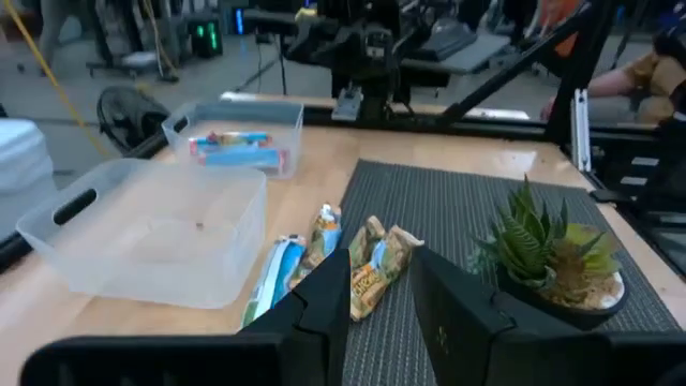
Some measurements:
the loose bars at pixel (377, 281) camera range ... 0.350 metres
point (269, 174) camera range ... 0.542 metres
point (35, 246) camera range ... 0.305 metres
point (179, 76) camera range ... 3.639 metres
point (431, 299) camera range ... 0.087 metres
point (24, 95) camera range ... 3.240 metres
